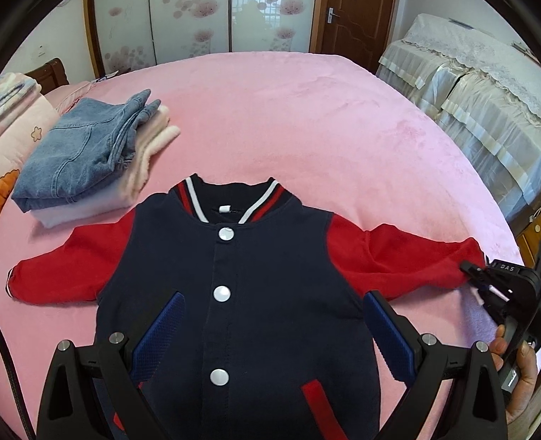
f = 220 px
How do the soft navy-and-red snap-button jacket at (237, 292) and the jacket collar at (233, 200) compare, which is closer to the camera?
soft navy-and-red snap-button jacket

How do point (228, 55) and point (106, 181) compare, which is closer to the camera?
point (106, 181)

How do point (243, 208) and point (173, 56) compare, which is closer to the camera?
point (243, 208)

How do point (304, 72) and point (383, 79) compare, which is closer to the camera?
point (304, 72)

